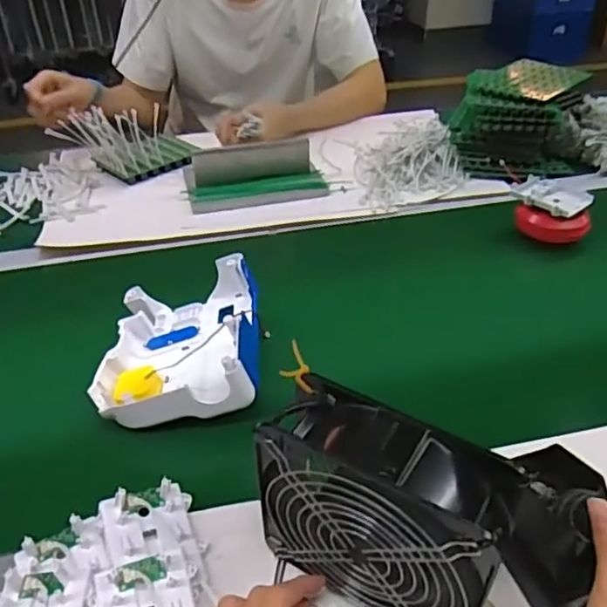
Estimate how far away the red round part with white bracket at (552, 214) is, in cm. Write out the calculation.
Edge pixels: (513, 195), (592, 195)
Actual size ≈ 10.4 cm
Size in the image = 592 − 513 = 79 px
Focal length ≈ 610 px
Distance = focal length × actual size ÷ size in the image = 610 × 10.4 ÷ 79 = 80.3 cm
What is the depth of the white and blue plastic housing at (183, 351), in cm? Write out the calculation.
Edge pixels: (216, 259), (216, 417)
Actual size ≈ 15.5 cm
Size in the image = 417 − 259 = 158 px
Distance = focal length × actual size ÷ size in the image = 610 × 15.5 ÷ 158 = 59.8 cm
